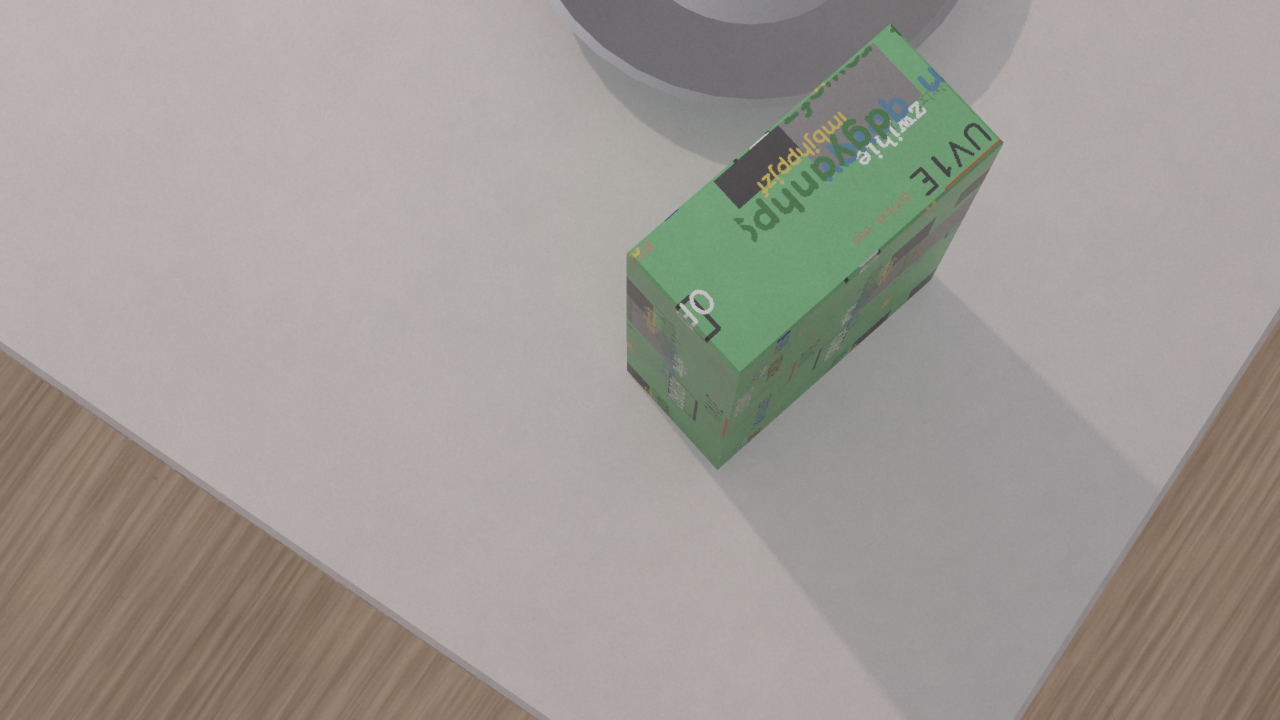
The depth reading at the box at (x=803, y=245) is 0.644 m.
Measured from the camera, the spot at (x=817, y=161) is 0.648 m away.
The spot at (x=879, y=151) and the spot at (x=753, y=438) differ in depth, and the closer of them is the spot at (x=879, y=151).
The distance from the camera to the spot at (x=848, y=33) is 0.810 m.
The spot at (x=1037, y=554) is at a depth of 0.793 m.
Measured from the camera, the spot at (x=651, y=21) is 0.813 m away.
